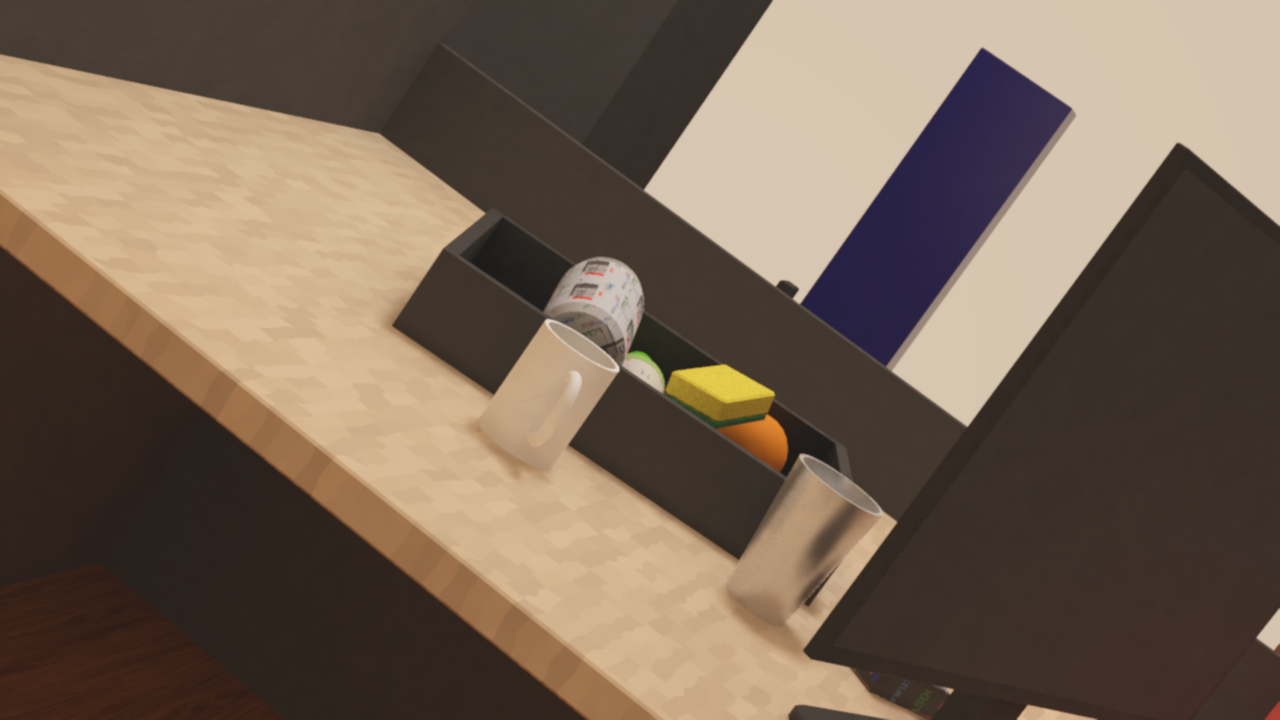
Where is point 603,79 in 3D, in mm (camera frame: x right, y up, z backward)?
(-54, 414, -2933)

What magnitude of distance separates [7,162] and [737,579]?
0.597 m

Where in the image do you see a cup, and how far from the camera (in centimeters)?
(801, 540), 145.2 centimeters

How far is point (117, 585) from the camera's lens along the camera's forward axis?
7.777 feet

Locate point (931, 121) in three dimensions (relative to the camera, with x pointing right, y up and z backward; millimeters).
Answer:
(690, 565, -4702)

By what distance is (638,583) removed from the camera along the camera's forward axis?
1.364 m

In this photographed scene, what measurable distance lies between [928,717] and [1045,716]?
0.285m

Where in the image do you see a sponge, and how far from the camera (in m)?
[720,395], 1.665 m

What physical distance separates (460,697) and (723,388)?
74.0 centimetres

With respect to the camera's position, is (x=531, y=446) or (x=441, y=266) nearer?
(x=531, y=446)

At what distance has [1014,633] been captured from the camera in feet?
4.070

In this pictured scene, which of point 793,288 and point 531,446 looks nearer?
point 531,446

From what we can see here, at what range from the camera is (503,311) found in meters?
1.557

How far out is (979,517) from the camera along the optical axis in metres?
1.124

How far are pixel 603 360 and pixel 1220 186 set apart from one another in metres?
0.544

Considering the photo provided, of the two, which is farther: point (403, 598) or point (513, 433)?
point (403, 598)

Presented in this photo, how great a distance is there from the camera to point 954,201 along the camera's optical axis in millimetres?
4692

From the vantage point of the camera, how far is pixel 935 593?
45.04 inches

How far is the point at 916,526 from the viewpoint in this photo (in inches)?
42.76
